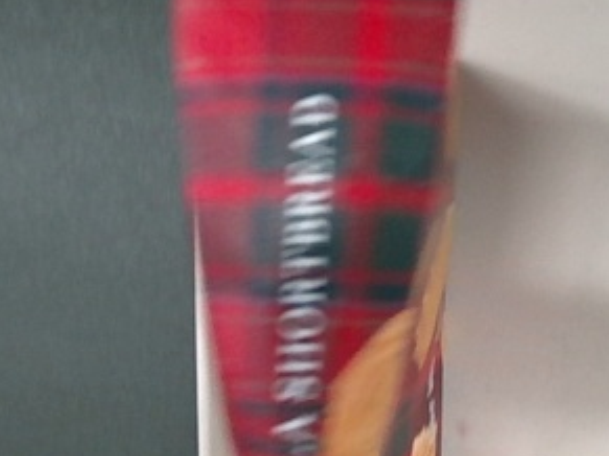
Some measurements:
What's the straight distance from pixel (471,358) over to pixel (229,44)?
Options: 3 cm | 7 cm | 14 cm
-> 14 cm
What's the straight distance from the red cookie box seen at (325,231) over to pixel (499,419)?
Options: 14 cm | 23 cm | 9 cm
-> 14 cm
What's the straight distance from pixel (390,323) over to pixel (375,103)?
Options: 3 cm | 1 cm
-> 3 cm
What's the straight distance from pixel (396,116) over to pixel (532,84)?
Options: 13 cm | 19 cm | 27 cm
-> 13 cm
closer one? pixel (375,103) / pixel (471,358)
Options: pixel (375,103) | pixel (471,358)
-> pixel (375,103)
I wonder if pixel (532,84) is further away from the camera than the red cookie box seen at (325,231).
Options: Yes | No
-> Yes
